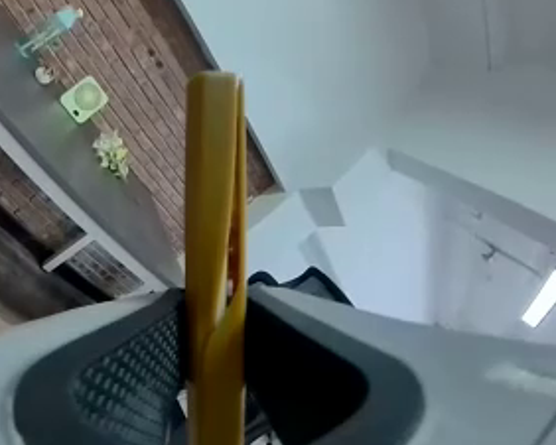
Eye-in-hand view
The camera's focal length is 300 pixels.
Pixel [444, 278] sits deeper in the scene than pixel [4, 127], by 4.29 m.
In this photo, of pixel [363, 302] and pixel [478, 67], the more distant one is pixel [363, 302].
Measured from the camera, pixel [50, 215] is 1.33 m away.
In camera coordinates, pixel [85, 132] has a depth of 0.98 m.
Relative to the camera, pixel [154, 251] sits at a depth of 0.96 m.
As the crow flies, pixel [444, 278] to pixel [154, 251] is 4.94 m.
